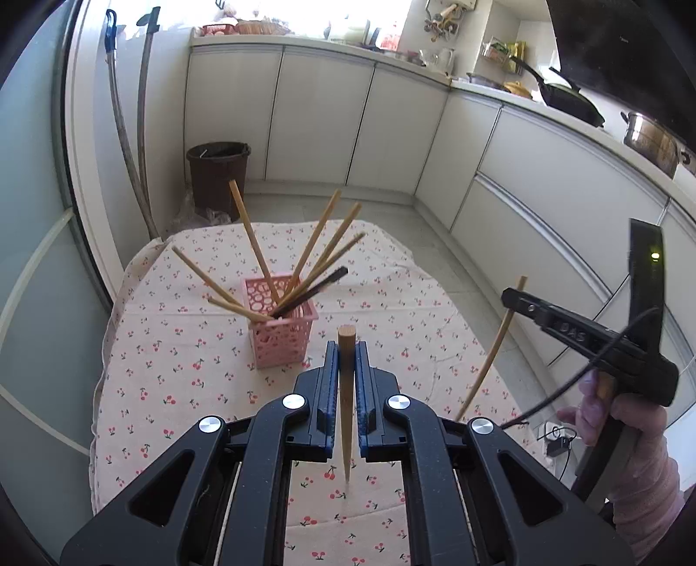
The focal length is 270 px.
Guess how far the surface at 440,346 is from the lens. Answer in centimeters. roughly 42.5 cm
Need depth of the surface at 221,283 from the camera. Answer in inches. roughly 16.5 in
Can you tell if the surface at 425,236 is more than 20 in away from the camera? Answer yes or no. yes
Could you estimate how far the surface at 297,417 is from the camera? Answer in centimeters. roughly 7.3 cm
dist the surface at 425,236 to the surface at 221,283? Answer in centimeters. roughly 106.6 cm
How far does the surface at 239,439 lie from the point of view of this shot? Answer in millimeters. roughly 66 mm
